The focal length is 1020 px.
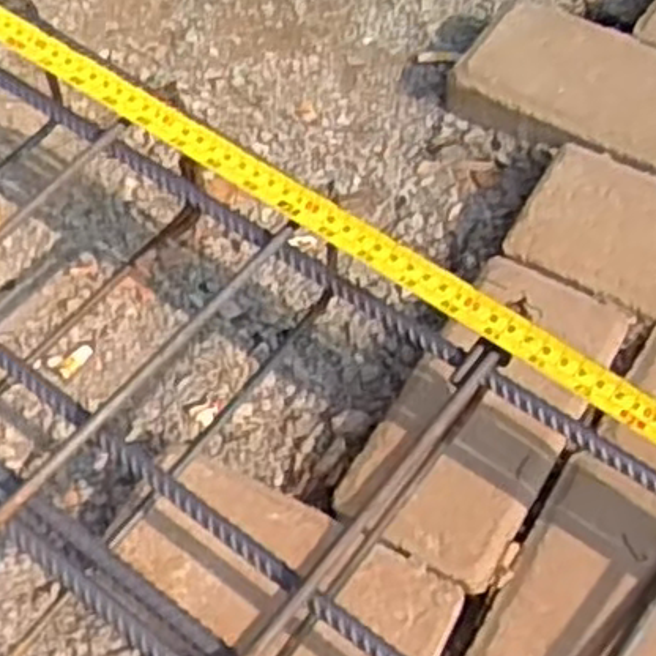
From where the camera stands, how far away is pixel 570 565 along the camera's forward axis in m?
0.582

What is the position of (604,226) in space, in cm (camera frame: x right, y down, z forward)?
(19.1, -7.0, 69.8)

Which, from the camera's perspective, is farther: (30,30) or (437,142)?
(437,142)

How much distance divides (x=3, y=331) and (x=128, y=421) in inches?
4.94

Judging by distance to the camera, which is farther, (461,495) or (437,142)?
(437,142)

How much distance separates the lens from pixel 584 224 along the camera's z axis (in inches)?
27.56

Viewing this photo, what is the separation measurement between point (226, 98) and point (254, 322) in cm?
21.9

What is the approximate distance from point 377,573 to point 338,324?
0.651 feet

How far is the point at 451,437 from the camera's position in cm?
61.3

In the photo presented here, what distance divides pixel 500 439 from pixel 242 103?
0.377m

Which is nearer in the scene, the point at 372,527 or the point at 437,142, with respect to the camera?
the point at 372,527

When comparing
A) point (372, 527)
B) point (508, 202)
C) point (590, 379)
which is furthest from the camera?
point (508, 202)

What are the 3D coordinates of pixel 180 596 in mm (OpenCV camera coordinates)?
(-86, 157, 598)

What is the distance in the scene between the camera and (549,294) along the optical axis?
663 millimetres

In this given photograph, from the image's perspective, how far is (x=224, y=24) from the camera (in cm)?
88.7

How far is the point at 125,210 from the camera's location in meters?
0.791

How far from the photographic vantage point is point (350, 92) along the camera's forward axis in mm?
836

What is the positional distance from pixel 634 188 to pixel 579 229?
0.055 meters

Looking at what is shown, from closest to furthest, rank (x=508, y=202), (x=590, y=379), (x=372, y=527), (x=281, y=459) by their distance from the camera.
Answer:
(x=590, y=379), (x=372, y=527), (x=281, y=459), (x=508, y=202)

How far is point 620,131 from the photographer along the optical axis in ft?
2.448

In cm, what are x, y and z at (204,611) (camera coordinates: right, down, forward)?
(-7.1, 16.3, 59.0)

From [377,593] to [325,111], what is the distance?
411 mm

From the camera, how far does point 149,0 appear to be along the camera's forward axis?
0.908m
